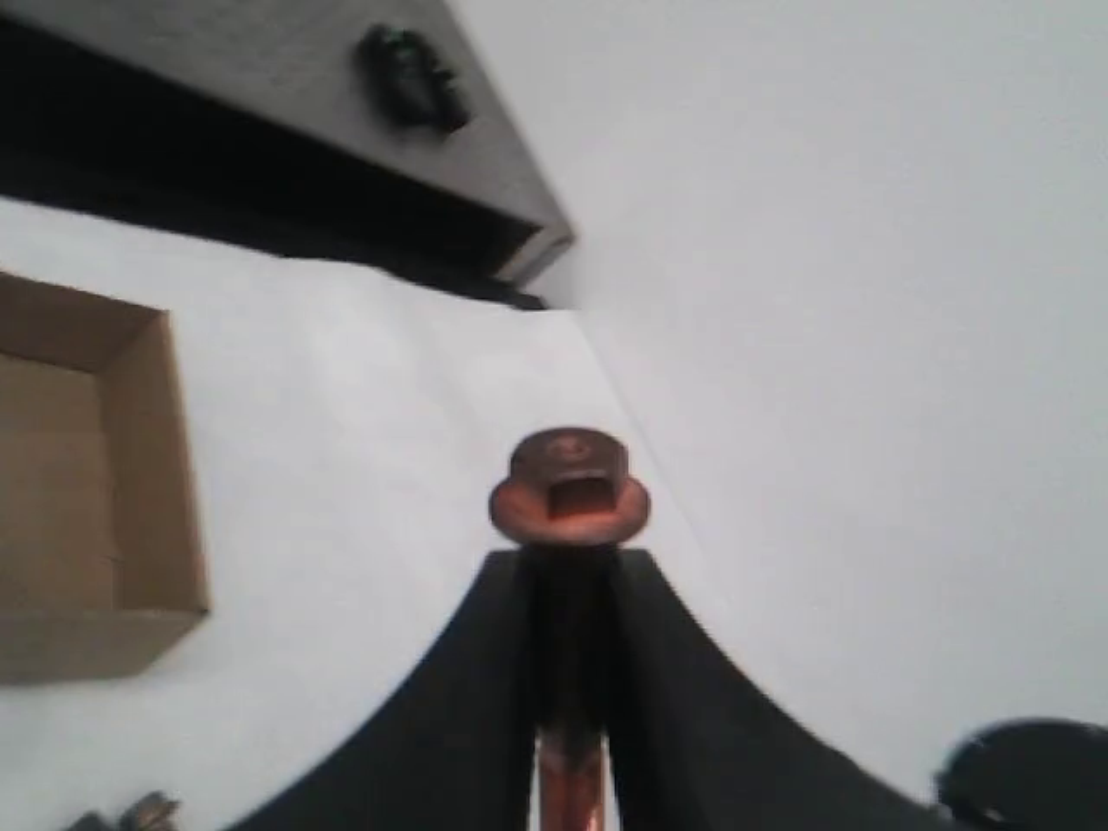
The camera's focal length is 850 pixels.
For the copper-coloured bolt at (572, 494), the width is 1.8 centimeters.
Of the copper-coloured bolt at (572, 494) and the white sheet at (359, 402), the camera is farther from the white sheet.
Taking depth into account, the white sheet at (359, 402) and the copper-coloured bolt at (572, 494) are 44.3 centimeters apart.
